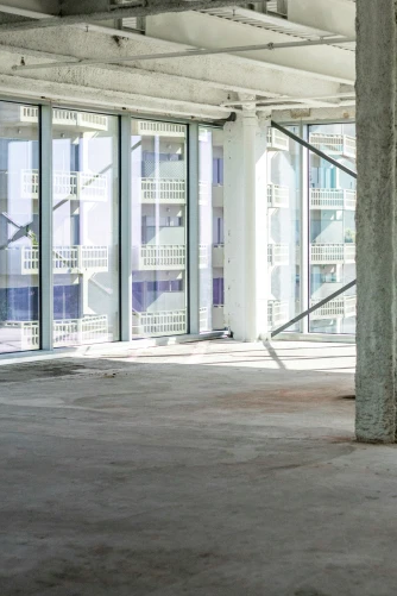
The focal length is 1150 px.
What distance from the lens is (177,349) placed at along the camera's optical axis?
23733mm

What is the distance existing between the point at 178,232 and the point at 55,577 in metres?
17.7

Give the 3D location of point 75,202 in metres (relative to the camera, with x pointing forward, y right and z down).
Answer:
(22.75, -2.43, -1.88)

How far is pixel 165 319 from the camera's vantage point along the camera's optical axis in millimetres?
25220

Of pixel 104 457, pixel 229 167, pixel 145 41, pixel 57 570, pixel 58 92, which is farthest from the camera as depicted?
pixel 229 167

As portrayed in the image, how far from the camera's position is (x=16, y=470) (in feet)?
37.5

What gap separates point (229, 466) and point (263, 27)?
8.17 m

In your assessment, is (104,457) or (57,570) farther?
(104,457)

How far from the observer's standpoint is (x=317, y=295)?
26.3 metres

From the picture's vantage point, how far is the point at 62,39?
16.9 m

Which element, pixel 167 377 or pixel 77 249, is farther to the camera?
pixel 77 249

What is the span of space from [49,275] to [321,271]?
718 centimetres

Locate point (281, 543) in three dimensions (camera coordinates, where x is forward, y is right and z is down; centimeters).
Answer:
(855, 61, 181)

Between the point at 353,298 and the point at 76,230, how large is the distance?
22.7 feet

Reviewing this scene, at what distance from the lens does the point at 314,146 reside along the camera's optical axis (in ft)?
85.0

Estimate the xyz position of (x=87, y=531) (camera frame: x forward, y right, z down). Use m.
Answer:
(8.98, -0.85, 1.79)

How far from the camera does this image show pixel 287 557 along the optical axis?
819cm

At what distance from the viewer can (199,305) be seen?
25.8 m

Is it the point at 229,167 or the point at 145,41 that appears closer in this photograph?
the point at 145,41

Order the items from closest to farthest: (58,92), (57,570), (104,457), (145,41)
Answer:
(57,570) < (104,457) < (145,41) < (58,92)

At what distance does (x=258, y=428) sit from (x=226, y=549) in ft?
17.5

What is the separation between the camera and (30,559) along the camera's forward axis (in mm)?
8240

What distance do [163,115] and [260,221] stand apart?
10.4 ft
